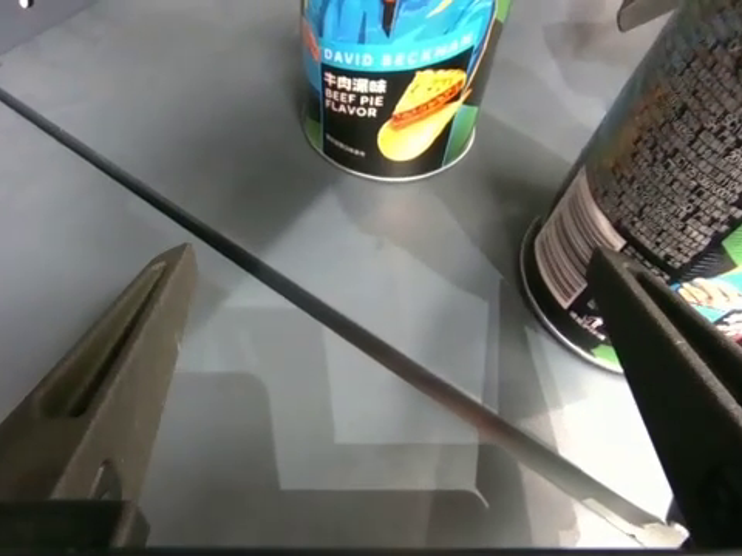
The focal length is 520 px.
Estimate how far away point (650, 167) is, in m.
0.109
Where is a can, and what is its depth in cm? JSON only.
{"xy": [398, 53], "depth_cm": 14.7}
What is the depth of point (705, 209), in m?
0.102
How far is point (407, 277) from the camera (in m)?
0.169
